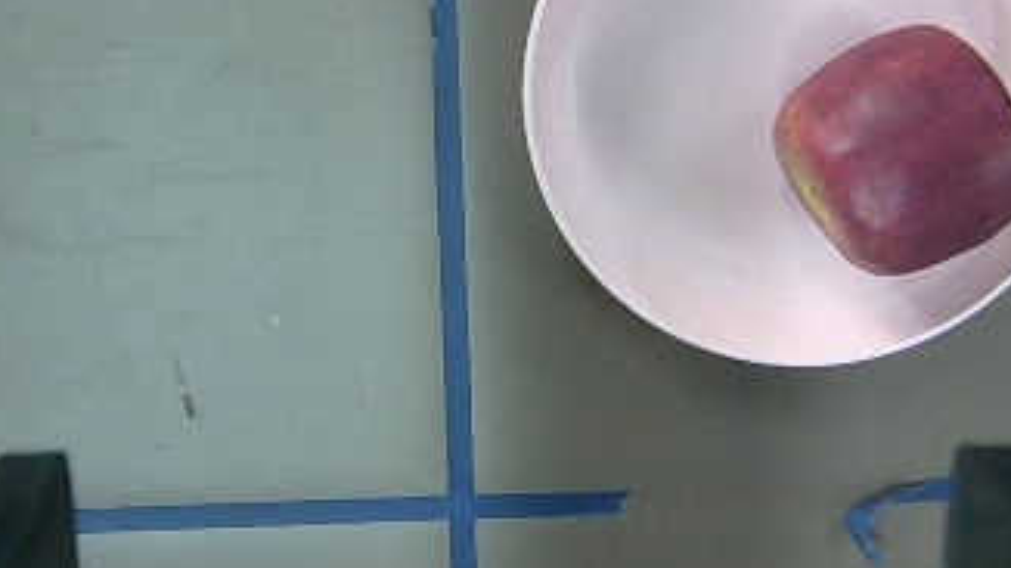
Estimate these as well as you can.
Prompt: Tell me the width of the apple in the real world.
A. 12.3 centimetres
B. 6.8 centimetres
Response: B

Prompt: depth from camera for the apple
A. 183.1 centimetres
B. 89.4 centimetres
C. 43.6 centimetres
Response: C

